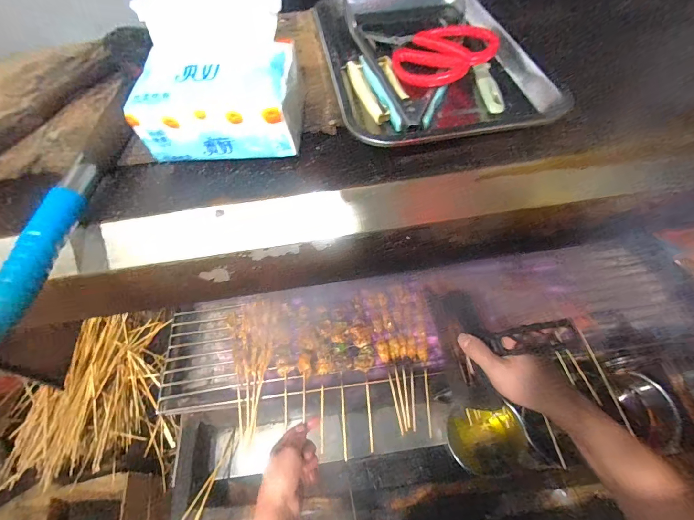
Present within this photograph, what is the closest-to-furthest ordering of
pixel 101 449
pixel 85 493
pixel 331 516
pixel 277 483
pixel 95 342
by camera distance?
pixel 277 483, pixel 331 516, pixel 85 493, pixel 101 449, pixel 95 342

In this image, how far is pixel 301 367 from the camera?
622mm

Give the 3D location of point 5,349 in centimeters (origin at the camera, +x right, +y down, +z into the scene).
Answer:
(-44.6, 11.8, 46.2)

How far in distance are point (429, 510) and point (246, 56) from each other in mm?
792

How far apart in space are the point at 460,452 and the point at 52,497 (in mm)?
900

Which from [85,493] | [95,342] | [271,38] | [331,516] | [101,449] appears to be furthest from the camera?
[95,342]

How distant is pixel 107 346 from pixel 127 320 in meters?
0.086

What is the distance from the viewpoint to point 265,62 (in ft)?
0.954

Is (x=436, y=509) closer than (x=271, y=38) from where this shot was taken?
No

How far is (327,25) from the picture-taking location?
0.460m

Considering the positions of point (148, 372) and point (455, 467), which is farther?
point (148, 372)

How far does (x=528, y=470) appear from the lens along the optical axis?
0.703m

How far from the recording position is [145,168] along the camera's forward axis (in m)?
0.338

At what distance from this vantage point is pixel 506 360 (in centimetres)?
38.3

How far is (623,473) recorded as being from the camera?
1.083 feet

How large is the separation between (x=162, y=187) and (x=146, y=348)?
85.7 cm

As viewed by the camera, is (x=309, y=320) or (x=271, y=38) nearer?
(x=271, y=38)

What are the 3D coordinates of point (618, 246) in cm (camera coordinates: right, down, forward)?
(48.6, -2.4, 63.3)

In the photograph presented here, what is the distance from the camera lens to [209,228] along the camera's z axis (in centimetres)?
34.3

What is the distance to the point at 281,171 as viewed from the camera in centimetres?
32.9

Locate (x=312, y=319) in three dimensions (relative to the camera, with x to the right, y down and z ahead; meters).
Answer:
(-0.068, 0.117, 0.694)

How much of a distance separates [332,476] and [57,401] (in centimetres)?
70.7

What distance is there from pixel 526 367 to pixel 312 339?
38.9cm
